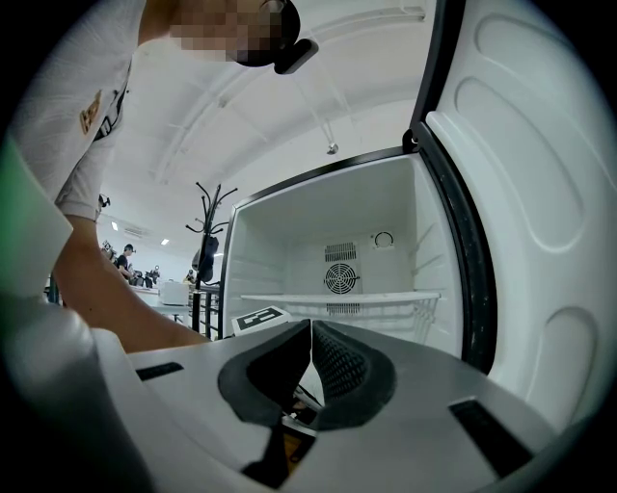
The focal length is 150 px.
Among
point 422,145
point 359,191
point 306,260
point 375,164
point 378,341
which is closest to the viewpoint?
point 378,341

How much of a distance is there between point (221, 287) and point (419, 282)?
0.43 m

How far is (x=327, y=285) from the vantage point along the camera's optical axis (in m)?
0.41

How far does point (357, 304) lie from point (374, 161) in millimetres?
326

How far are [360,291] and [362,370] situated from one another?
1.081 feet

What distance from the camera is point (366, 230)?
0.39 metres

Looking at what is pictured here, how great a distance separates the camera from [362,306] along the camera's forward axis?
0.35 meters

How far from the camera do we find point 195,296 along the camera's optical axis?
896 millimetres

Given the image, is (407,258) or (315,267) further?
(315,267)

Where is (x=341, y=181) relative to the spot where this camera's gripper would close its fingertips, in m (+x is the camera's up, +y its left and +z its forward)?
(0.173, -0.062, 0.131)

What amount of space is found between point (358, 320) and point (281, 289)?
0.801ft

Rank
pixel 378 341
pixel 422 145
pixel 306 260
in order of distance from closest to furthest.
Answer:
pixel 378 341 < pixel 422 145 < pixel 306 260

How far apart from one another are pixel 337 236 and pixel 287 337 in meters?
0.37

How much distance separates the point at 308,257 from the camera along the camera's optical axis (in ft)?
1.49

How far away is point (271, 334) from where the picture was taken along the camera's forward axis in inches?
3.12

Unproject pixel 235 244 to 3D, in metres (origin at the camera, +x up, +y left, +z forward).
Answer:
(0.015, 0.177, 0.325)

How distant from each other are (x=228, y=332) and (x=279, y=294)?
0.631 feet

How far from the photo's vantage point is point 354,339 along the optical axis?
0.233ft

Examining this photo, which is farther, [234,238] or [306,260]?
[306,260]

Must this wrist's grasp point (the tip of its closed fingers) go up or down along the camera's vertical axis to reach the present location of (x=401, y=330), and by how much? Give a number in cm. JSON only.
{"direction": "down", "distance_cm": 14.1}

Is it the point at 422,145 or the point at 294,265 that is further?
the point at 294,265

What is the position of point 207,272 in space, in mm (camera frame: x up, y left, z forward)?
(-162, 766, 959)

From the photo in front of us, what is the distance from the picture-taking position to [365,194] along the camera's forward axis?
265 mm

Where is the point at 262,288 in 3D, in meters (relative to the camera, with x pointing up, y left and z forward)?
(-0.105, 0.131, 0.385)

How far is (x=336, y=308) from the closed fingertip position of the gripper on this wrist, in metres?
0.30

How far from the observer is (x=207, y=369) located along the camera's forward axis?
4.3 cm

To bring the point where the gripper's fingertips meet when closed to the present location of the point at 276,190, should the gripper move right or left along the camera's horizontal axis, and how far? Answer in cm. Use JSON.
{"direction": "left", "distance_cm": 6.1}
